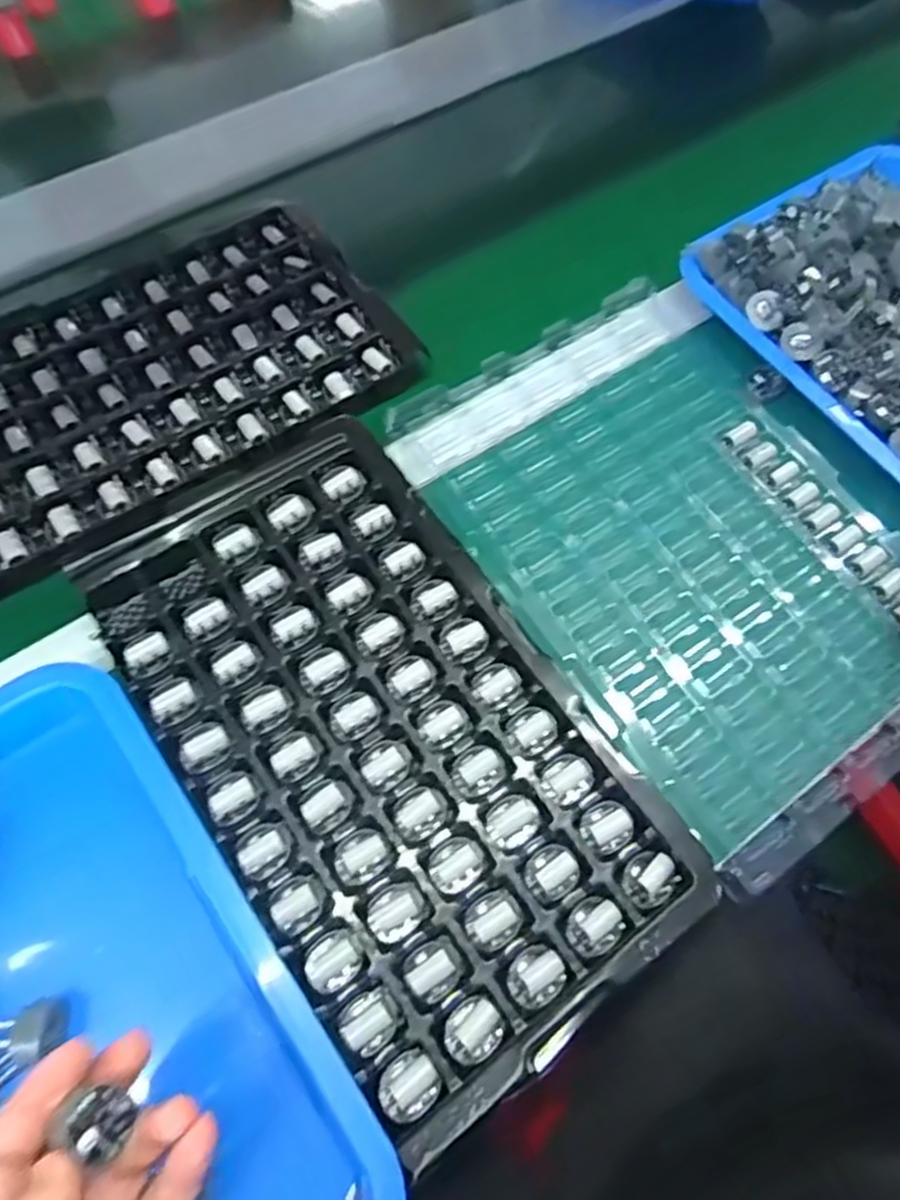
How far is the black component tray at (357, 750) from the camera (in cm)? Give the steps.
Edges: (222, 485), (555, 1055)
Actual size ≈ 35.7 cm
Size in the image = √((555 - 222)² + (1055 - 485)²) = 660 px
Focal length ≈ 770 px
Depth = focal length · actual size / size in the image = 770 · 35.7 / 660 = 41.7 cm
